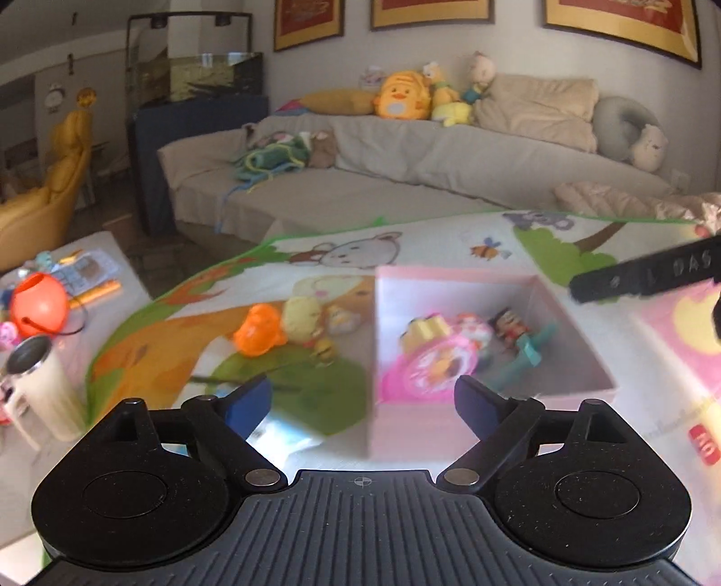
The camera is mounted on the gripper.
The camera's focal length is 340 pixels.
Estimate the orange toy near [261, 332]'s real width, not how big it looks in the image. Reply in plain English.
Edge to edge, the orange toy near [261, 332] spans 5.5 centimetres.
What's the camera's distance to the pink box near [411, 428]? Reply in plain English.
From the viewpoint of this photo, the pink box near [411, 428] is 21.0 centimetres away.
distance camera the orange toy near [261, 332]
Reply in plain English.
Seen from the camera, the orange toy near [261, 332] lies at a depth of 33.2 centimetres.
